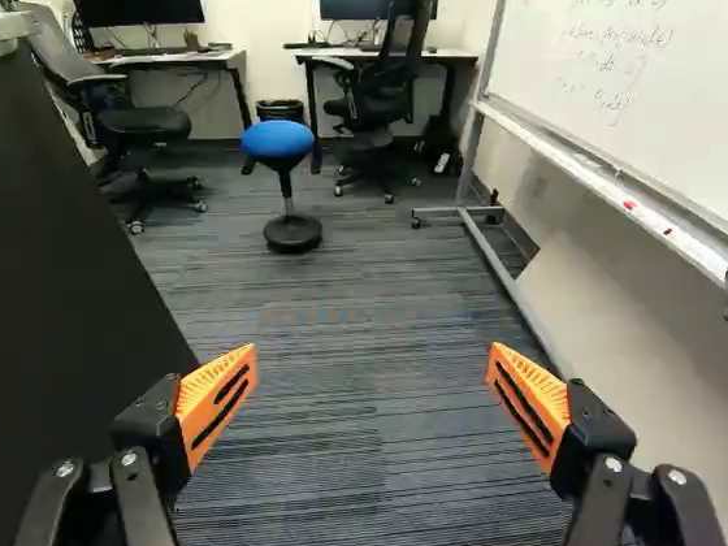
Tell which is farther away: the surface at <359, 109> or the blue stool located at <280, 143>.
The surface at <359, 109>
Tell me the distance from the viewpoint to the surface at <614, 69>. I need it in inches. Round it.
30 inches
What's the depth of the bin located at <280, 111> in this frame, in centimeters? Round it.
252 centimeters
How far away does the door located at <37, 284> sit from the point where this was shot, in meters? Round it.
0.45 meters
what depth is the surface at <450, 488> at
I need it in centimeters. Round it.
83 centimeters
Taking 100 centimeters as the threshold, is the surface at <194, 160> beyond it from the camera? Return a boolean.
True
